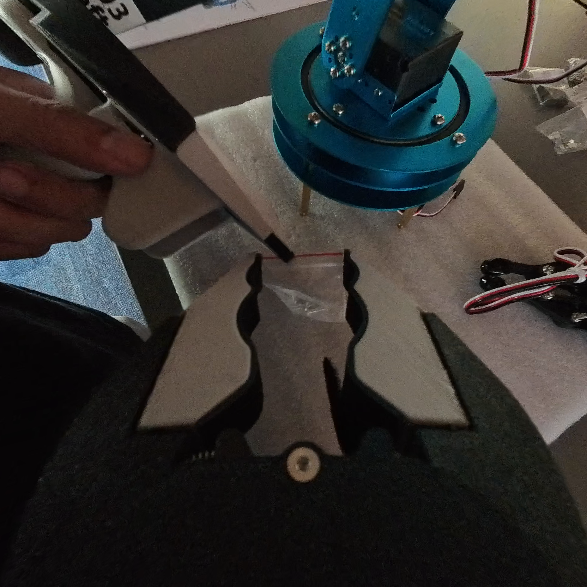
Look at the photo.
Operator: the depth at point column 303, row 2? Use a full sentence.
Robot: The distance from the camera to point column 303, row 2 is 11.6 inches.
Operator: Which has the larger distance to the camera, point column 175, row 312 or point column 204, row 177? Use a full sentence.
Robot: Of point column 175, row 312 and point column 204, row 177, the more distant from the viewpoint is point column 175, row 312.
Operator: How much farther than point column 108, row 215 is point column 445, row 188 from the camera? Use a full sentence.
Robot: Relative to the camera, point column 445, row 188 is deeper than point column 108, row 215 by 1.3 inches.
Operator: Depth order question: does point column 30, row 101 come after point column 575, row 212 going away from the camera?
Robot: no
